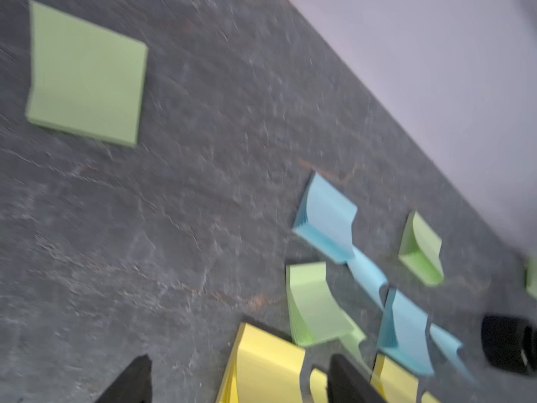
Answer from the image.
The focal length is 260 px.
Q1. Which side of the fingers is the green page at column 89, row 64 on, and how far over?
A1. left by 116 millimeters

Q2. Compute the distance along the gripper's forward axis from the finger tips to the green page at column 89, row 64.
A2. approx. 178 millimeters

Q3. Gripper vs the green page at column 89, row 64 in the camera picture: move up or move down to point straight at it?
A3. up

